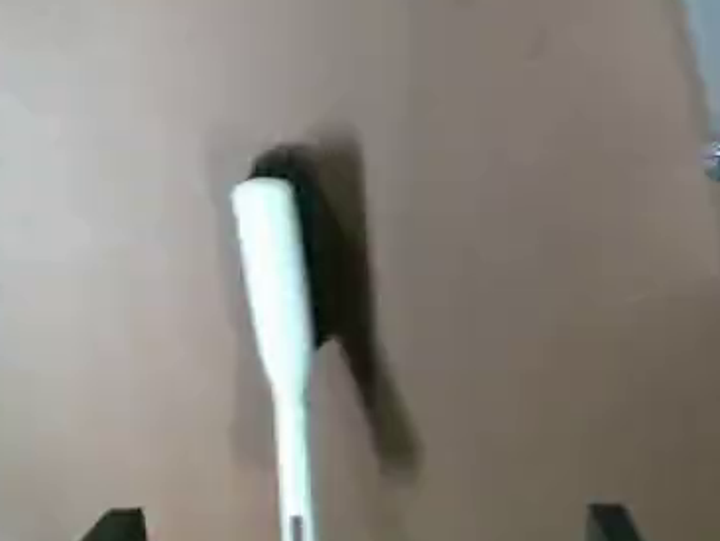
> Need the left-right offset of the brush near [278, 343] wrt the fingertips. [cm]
Probably 8.6cm to the left.
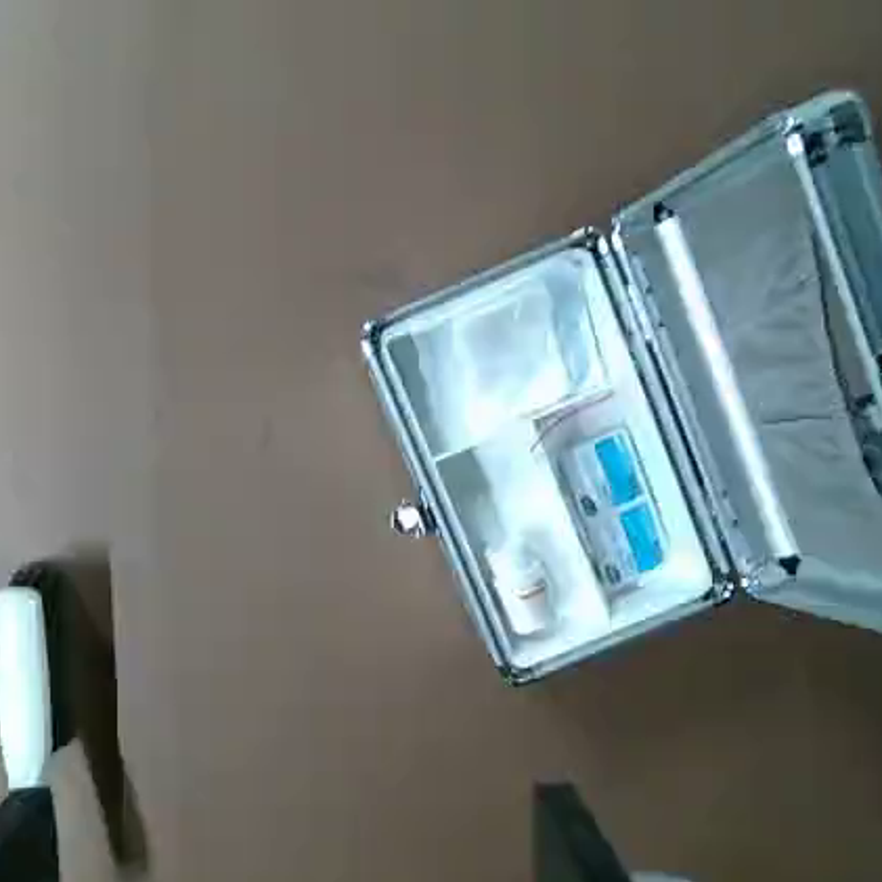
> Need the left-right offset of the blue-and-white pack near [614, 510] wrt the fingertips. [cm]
Probably 18.4cm to the right.
